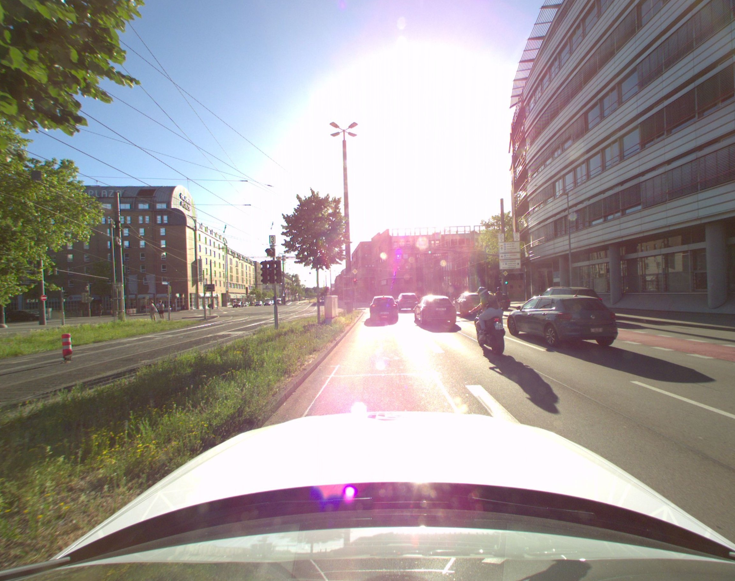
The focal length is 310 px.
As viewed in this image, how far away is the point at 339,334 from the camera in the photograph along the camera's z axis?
10751 millimetres

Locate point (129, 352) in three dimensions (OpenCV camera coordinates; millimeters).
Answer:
(-8235, 2121, 11378)

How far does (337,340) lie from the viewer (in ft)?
32.3

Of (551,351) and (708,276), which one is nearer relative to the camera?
(551,351)

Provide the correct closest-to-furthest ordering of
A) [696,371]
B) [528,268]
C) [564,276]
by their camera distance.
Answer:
[696,371] → [564,276] → [528,268]

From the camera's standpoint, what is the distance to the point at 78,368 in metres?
8.93

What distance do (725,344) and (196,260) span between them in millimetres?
88518

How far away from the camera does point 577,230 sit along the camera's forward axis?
22.4 metres

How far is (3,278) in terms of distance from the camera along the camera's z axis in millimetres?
14495

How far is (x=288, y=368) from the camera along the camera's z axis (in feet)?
19.8

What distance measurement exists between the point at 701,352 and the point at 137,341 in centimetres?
1985

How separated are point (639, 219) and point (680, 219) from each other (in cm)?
241

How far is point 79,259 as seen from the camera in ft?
241

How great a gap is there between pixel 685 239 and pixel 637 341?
455 inches

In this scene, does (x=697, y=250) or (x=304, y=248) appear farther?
(x=697, y=250)

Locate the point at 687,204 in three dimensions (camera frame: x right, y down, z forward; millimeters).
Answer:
(15334, -4081, 13860)

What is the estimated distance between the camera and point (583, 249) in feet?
71.3

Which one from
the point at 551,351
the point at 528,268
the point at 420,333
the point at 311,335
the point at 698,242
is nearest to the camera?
the point at 551,351

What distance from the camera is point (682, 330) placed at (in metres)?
10.5

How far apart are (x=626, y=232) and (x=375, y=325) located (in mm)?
16095

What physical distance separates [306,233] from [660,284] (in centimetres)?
1984

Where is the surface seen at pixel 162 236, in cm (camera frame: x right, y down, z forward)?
(-4612, -1200, 7388)

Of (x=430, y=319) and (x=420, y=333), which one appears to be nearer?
(x=420, y=333)
